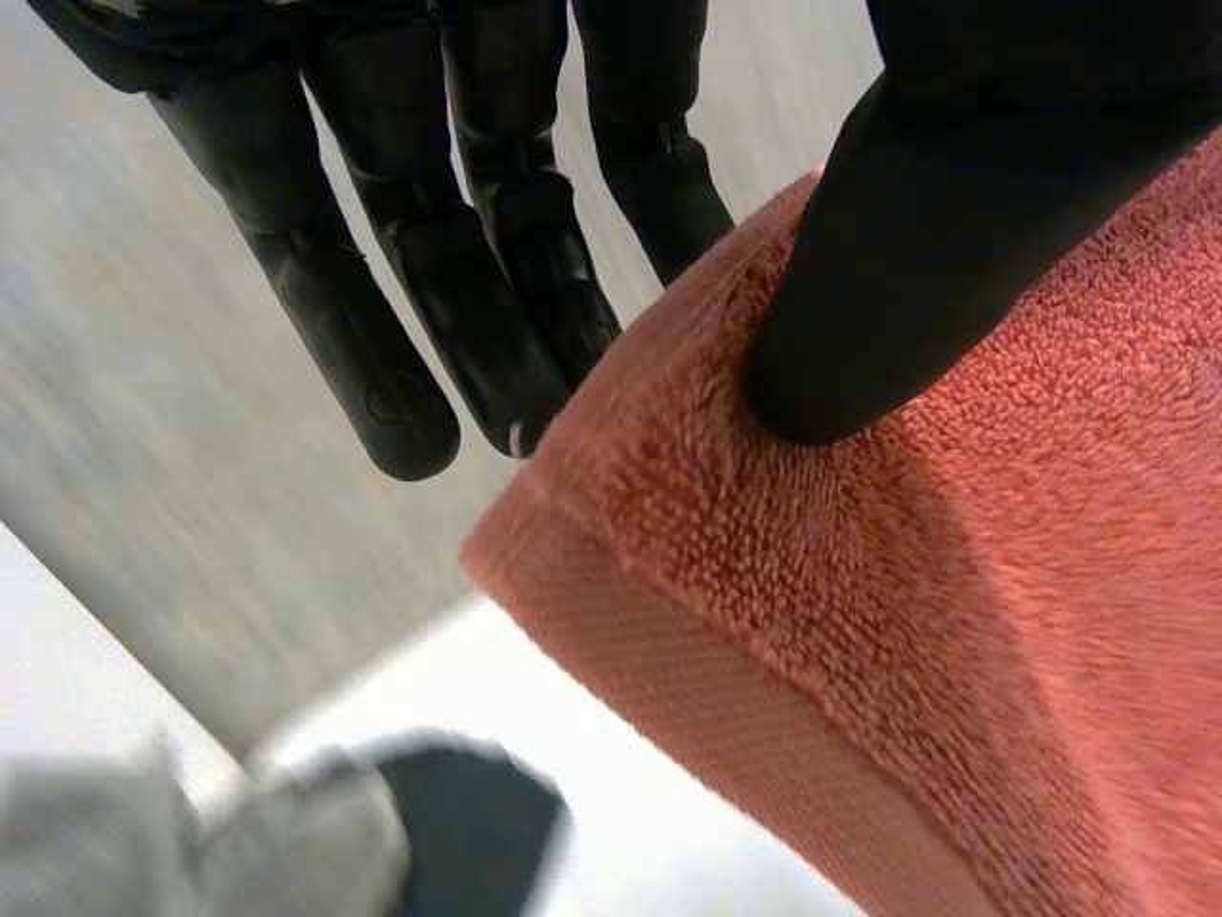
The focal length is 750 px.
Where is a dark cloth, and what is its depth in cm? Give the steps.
Pixel: (459, 831)
Endpoints: (403, 827), (562, 827)
Size in the image = 562 − 403 = 159 px
Actual size ≈ 8.4 cm
Distance = focal length × actual size / size in the image = 750 × 8.4 / 159 = 39.6 cm
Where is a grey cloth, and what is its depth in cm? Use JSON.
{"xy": [134, 851], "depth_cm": 33.8}
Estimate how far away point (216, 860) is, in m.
0.334
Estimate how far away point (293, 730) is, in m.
0.715
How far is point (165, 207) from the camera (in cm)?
59.5
